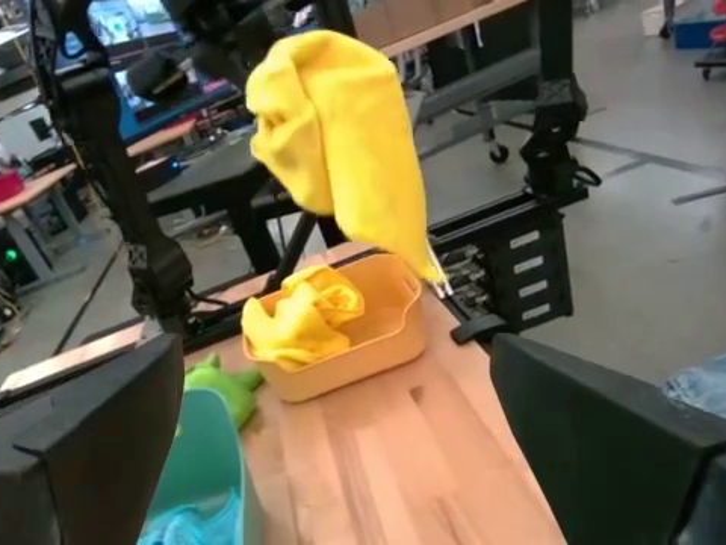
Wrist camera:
(1) How far above or below the gripper's pointing line is the yellow towel seen at [333, 144] in the wrist camera image? Roughly is fine.
Solution: 23 mm up
(2) What is the Euclidean distance from the gripper fingertips to the cloth seen at [294, 335]? Roughly is fine.
Solution: 438 mm
(3) How far is it, along the gripper's heading, from the fingertips to the yellow towel seen at [333, 144]? Roughly is fine.
Solution: 298 mm
